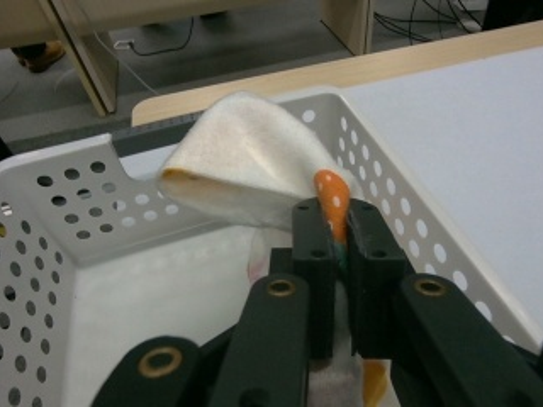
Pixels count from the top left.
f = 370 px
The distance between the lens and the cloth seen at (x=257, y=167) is 136 millimeters.
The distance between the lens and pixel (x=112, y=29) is 1473 millimeters.
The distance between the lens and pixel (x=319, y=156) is 135 millimeters.
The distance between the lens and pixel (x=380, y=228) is 89 millimeters.
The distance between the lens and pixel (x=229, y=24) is 2256 millimeters.
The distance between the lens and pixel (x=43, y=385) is 193 millimeters.
